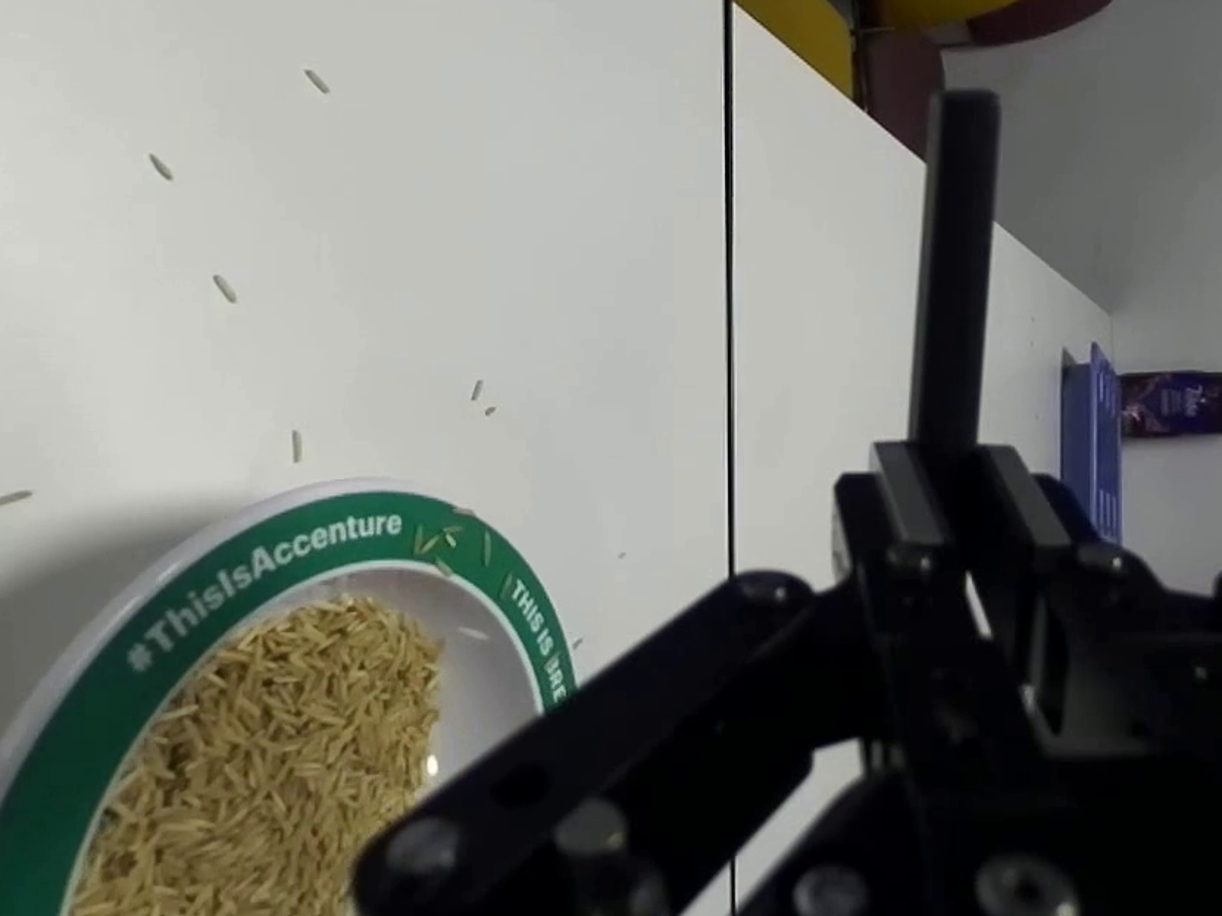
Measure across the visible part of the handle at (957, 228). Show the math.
Physical span ~ 5.4 cm
Opposite edges: (942, 454), (967, 90)
Apparent span = sqrt((967 - 942)**2 + (454 - 90)**2) = 365 px
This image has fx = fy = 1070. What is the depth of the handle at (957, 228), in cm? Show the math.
Distance from the camera = focal length * physical span / apparent span = 1070 * 5.4 / 365 = 15.8 cm
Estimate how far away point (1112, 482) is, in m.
1.435
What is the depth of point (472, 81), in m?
0.353
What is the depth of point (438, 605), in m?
0.269
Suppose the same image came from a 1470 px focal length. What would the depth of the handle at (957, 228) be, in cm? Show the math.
Distance from the camera = focal length * physical span / apparent span = 1470 * 5.4 / 365 = 21.7 cm
